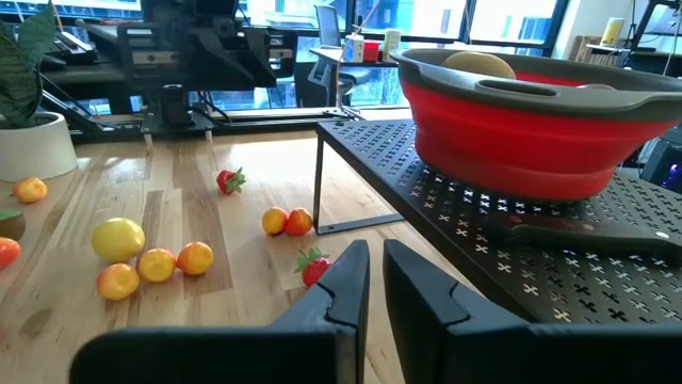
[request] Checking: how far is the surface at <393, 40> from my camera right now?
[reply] 242.3 centimeters
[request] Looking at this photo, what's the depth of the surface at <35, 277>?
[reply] 32.1 centimeters
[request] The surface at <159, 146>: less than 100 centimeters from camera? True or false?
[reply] true
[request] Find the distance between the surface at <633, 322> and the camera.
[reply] 13.9 centimeters
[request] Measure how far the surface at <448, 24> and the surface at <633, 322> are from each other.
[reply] 426.9 centimeters
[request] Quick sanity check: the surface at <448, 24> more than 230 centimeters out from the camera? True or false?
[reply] true
